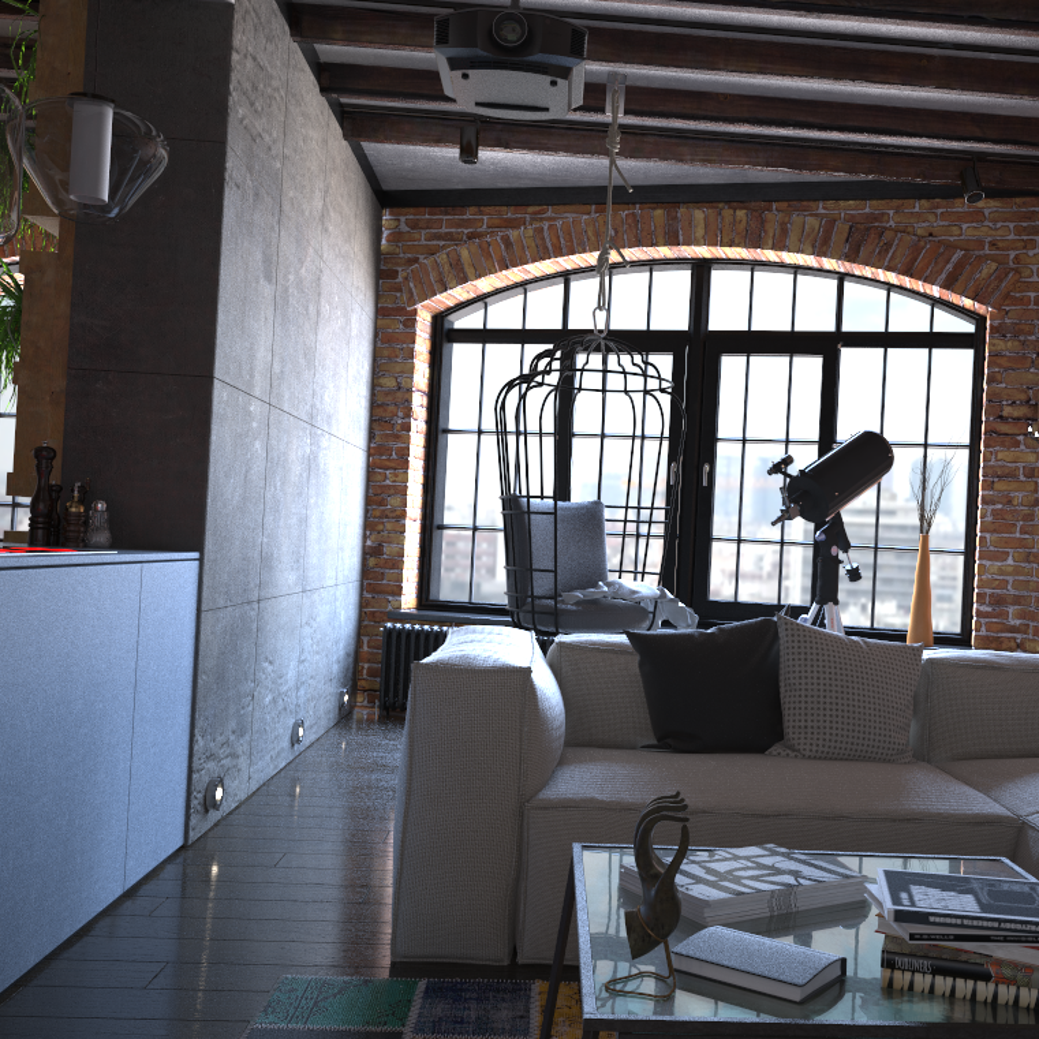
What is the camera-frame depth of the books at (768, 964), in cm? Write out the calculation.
Opposite edges: (676, 945), (829, 983)
Real size across the line of sight ≈ 19.3 cm
Size in pixels = √((829 - 676)² + (983 - 945)²) = 158 px
Focal length ≈ 1210 px
Distance = focal length × real size / size in pixels = 1210 × 19.3 / 158 = 147.8 cm
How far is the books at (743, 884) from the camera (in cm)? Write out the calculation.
Opposite edges: (621, 887), (864, 875)
Real size across the line of sight ≈ 36.9 cm
Size in pixels = √((864 - 621)² + (887 - 875)²) = 243 px
Distance = focal length × real size / size in pixels = 1210 × 36.9 / 243 = 183.7 cm
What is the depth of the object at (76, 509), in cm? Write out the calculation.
Opposite edges: (78, 482), (71, 547)
Real size across the line of sight ≈ 17.9 cm
Size in pixels = √((78 - 71)² + (547 - 482)²) = 65 px
Distance = focal length × real size / size in pixels = 1210 × 17.9 / 65 = 333.2 cm
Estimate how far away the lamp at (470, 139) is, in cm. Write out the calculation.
Opposite edges: (470, 120), (468, 165)
Real size across the line of sight ≈ 19.3 cm
Size in pixels = √((470 - 468)² + (165 - 120)²) = 45 px
Distance = focal length × real size / size in pixels = 1210 × 19.3 / 45 = 519.0 cm
